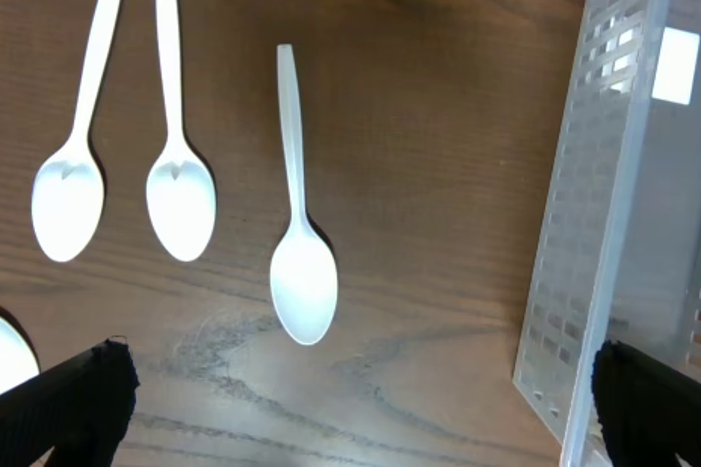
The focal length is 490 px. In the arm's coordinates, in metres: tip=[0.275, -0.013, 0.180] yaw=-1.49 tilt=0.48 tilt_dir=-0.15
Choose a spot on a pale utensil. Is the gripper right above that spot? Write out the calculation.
Pale utensil: pixel (302, 262)
Going straight down, the gripper lands at: (318, 256)
Offset right in the picture: about -0.009 m
Offset up in the picture: about -0.003 m
Picture right, in the arm's axes = (cos(yaw), sin(yaw)) = (cos(-1.49), sin(-1.49)) = (0.081, -0.997)
Picture up, in the arm's axes = (-sin(yaw), cos(yaw)) = (0.997, 0.081)
Move = offset right * picture right + offset up * picture up = -0.009 * (0.081, -0.997) + (-0.003) * (0.997, 0.081) = (-0.004, 0.009) m
New position = tip + move = (0.275, -0.013) + (-0.004, 0.009) = (0.271, -0.004) m
Length of the move = sqrt((-0.004)^2 + 0.009^2) = 0.010 m
Lined up (within 0.02 m)? 0.010 < 0.02, so yes
